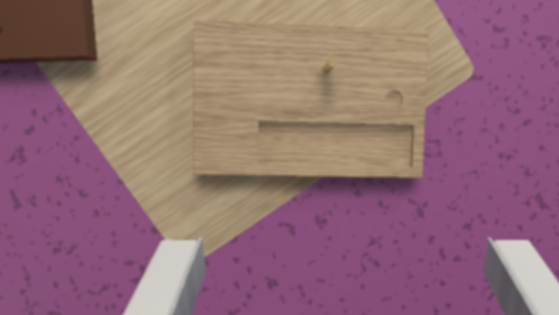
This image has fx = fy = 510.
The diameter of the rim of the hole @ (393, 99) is 15 millimetres.
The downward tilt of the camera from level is 87 degrees.
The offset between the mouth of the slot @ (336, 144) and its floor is 6 millimetres.
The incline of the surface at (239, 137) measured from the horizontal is 0 degrees.
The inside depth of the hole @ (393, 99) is 3 millimetres.
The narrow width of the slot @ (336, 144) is 34 millimetres.
